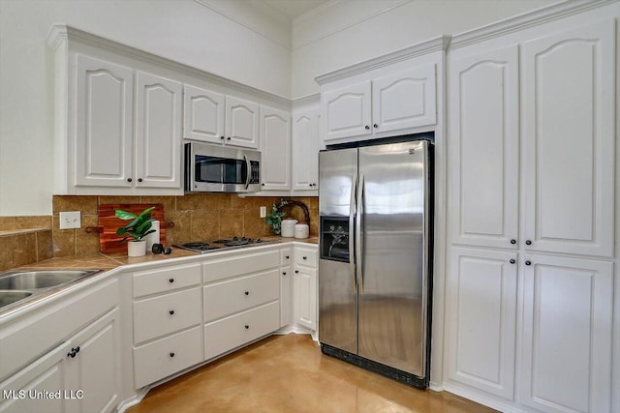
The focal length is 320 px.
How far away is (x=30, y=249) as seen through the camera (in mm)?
2004

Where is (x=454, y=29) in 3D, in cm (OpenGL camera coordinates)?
(116, 142, -259)

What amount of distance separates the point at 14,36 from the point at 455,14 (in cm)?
312

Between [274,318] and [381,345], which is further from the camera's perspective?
[274,318]

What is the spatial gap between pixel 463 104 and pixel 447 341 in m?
1.60

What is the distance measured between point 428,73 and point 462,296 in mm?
1524

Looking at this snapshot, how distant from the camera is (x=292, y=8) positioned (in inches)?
139

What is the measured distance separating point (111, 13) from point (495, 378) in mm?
3687

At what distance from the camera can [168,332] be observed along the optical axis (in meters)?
2.20

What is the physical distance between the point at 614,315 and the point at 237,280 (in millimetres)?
2367

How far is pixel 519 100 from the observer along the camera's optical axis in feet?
6.31

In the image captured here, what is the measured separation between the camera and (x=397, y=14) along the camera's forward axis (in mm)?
2951

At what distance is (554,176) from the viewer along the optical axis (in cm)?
182

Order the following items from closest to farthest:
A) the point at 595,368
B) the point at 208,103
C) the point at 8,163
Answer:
1. the point at 595,368
2. the point at 8,163
3. the point at 208,103

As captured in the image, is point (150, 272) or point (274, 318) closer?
point (150, 272)

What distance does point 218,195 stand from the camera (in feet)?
10.3

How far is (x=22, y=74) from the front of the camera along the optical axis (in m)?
2.07

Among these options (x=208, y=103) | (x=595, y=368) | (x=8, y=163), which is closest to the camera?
(x=595, y=368)

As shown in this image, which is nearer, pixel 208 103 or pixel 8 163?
pixel 8 163

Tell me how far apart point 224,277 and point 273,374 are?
819 millimetres

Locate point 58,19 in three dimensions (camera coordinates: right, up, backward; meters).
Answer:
(-1.71, 1.27, -2.20)

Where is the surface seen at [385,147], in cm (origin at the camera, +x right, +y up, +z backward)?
(53, 42, -229)

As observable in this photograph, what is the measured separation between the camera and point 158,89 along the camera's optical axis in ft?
7.87
